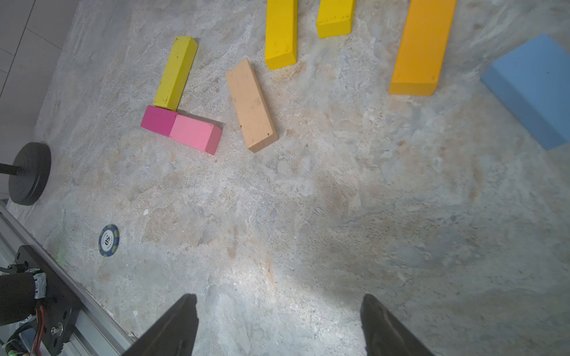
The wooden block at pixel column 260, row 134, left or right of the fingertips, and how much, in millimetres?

Maybe 17 mm to the left.

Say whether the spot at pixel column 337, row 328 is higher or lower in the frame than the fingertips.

In the frame, the spot at pixel column 337, row 328 appears lower than the fingertips.

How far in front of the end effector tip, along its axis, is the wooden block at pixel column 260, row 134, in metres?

Estimated 0.13 m.

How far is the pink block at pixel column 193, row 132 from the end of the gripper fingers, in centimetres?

The fingertips are 19 cm from the pink block at pixel column 193, row 132.

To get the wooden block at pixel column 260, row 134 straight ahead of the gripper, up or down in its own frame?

For pointing at the wooden block at pixel column 260, row 134, the required vertical shift in the end effector's frame is up.

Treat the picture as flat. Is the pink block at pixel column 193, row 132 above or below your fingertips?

The pink block at pixel column 193, row 132 appears above the fingertips in the picture.

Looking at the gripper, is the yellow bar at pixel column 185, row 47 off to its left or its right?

Confirmed: left.

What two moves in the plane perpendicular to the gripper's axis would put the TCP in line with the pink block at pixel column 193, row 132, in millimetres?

In the gripper's frame, pointing the fingers straight at the pink block at pixel column 193, row 132 calls for a shift of 95 mm to the left and 39 mm up.

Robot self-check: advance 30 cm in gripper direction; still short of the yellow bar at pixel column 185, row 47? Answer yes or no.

no

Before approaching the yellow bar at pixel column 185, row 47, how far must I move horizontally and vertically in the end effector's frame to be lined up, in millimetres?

The alignment correction needed for the yellow bar at pixel column 185, row 47 in gripper coordinates is 118 mm to the left and 124 mm up.

